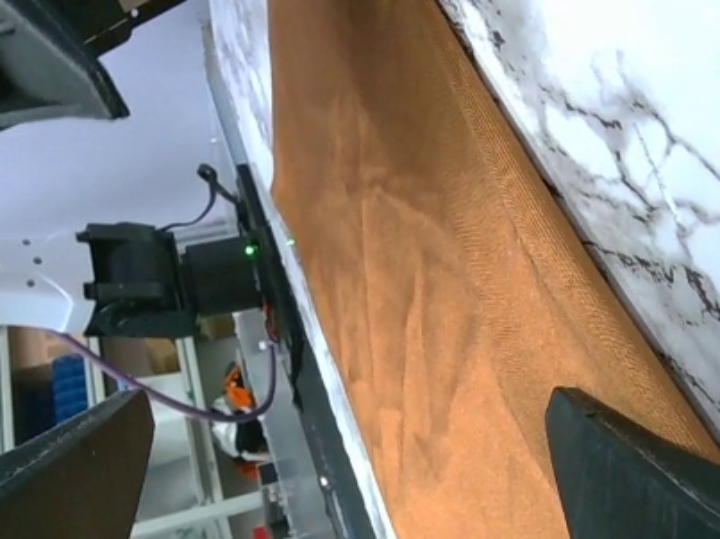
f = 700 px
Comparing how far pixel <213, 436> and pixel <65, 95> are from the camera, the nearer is pixel <65, 95>.
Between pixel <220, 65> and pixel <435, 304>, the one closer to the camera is pixel <435, 304>.
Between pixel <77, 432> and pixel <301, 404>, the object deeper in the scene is pixel <301, 404>.
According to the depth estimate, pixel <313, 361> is 49.0 cm from the camera.
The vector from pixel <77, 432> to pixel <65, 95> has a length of 9.6 cm.
